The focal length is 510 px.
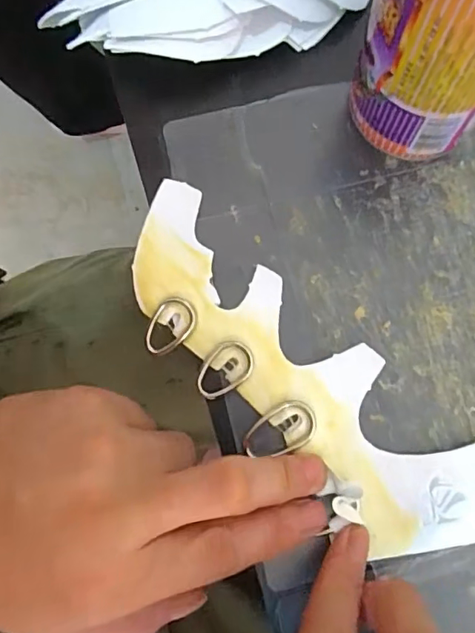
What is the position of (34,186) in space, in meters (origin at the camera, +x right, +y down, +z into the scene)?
(-0.416, -0.273, 1.066)

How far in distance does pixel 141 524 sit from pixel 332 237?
0.147 m

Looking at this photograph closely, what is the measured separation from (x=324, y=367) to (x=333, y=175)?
95mm

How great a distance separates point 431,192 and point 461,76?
0.071 metres

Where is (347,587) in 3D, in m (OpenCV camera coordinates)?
(0.042, 0.100, 0.196)

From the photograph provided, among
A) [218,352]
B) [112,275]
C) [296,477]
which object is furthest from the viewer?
[112,275]

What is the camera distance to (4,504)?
193mm

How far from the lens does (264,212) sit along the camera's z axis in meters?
0.247

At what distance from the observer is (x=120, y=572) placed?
0.598 ft

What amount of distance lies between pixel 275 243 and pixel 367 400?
0.275 ft

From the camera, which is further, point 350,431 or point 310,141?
point 310,141

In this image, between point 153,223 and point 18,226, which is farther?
point 18,226

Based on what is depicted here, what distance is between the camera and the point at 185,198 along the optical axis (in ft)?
0.803

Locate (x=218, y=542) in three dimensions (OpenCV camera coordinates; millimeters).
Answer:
(-6, 82, 193)

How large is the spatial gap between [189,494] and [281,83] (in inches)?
7.94

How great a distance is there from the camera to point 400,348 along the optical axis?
9.08 inches

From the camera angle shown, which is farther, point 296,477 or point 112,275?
point 112,275

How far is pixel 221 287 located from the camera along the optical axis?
236 mm

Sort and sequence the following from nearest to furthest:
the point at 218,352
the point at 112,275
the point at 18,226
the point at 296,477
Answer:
the point at 296,477, the point at 218,352, the point at 112,275, the point at 18,226

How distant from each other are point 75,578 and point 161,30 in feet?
0.753

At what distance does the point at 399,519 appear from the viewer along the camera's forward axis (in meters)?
0.217

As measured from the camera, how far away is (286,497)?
8.06 inches

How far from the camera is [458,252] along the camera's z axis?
23.7 centimetres
